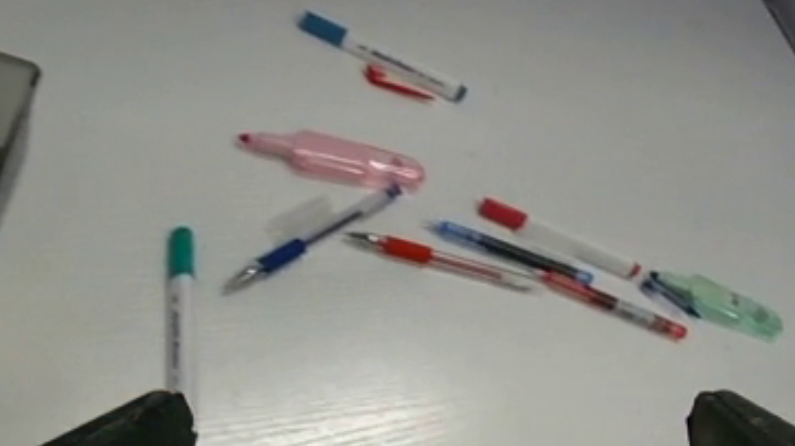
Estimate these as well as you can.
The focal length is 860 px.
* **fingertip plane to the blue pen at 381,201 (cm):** 30.5
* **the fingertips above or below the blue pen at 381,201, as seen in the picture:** below
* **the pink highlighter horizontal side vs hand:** left
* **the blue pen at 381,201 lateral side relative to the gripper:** left
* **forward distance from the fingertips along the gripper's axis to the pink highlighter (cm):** 31.7
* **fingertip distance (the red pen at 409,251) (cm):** 36.8
